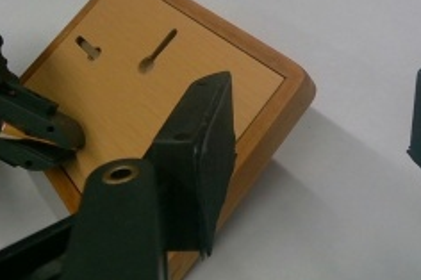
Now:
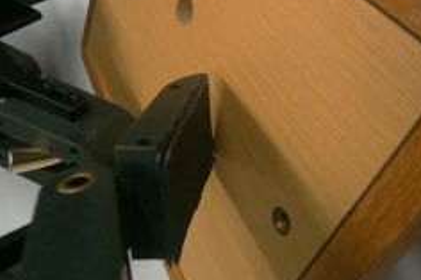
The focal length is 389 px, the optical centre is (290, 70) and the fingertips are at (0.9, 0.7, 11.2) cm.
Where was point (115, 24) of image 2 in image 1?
[66, 75]
